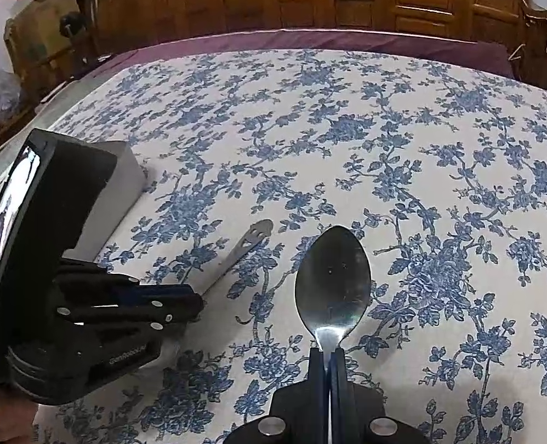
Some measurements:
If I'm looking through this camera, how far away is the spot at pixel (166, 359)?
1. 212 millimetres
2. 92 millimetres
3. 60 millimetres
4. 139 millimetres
1

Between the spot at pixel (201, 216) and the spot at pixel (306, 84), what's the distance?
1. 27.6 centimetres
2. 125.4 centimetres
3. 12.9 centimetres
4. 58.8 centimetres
1

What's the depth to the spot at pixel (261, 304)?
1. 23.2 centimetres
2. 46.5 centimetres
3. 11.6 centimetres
1

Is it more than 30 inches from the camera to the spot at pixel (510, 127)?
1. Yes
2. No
2

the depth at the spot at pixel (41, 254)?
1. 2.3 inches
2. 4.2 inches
2

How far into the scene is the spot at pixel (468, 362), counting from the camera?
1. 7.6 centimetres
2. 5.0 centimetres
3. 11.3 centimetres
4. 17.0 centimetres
4

